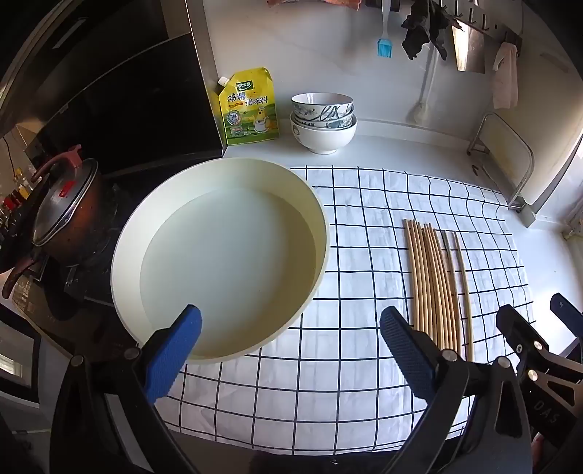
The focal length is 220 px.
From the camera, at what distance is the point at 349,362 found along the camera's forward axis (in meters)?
0.216

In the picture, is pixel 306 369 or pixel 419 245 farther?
pixel 419 245

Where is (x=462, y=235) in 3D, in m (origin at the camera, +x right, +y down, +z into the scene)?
(0.287, -0.015, 0.294)

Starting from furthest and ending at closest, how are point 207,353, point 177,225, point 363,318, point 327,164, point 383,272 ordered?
point 327,164 → point 177,225 → point 383,272 → point 363,318 → point 207,353

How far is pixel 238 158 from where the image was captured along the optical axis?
1.000 ft

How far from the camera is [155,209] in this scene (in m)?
0.291

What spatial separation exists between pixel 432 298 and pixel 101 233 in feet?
1.606

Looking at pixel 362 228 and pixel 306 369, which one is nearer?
pixel 306 369

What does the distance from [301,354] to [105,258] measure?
328 mm

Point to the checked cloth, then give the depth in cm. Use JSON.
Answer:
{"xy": [328, 328], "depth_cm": 24.0}

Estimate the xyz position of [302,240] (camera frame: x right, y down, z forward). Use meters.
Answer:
(0.015, -0.005, 0.279)

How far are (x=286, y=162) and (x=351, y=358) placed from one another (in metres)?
0.352

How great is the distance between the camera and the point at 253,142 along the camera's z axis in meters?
0.452

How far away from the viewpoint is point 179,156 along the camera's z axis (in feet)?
1.433

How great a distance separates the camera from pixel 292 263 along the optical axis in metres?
0.264

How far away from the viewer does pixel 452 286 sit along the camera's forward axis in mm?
251

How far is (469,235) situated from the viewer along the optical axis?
0.957 ft

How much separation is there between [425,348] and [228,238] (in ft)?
0.866
